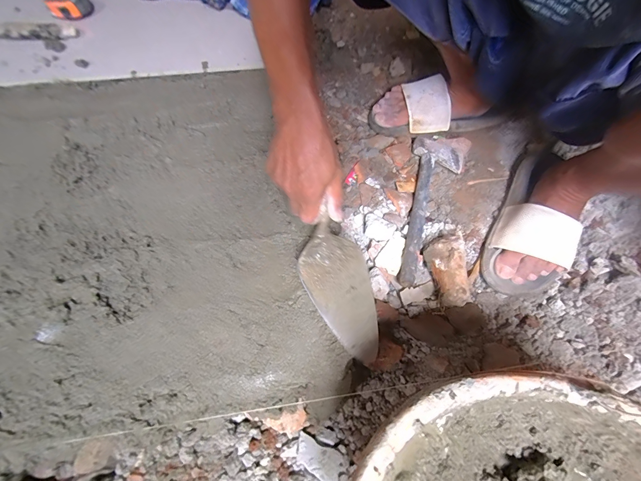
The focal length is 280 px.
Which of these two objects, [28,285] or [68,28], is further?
[68,28]

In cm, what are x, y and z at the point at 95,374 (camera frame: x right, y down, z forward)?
(-26.7, 15.9, 33.4)

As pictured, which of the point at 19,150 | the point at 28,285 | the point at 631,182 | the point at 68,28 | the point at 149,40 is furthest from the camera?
the point at 149,40

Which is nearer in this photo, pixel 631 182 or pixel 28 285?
pixel 631 182

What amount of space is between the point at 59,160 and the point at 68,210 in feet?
0.353

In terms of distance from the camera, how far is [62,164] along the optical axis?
46.0 cm

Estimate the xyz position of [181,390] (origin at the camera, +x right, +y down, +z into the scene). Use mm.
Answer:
(-162, 174, 327)

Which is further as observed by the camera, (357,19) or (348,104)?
(357,19)

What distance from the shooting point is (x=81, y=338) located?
0.348 meters

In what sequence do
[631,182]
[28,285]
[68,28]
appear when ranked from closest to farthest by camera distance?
[631,182], [28,285], [68,28]

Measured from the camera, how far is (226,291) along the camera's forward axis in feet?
1.232

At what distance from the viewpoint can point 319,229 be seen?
1.204 feet

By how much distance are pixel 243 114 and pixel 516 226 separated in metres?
0.486

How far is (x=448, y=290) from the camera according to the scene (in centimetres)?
39.6

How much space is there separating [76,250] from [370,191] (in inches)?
17.88

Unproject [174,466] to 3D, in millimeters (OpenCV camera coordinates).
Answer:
(-171, 266, 330)

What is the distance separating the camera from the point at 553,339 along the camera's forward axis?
0.401 metres

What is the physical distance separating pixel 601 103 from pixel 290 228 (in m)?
0.371

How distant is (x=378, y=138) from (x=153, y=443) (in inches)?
21.77

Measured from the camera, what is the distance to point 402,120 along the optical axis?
1.672ft

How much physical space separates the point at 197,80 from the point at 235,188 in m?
0.271

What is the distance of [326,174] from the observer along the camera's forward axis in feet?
1.002

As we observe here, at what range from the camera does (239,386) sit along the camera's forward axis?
333mm
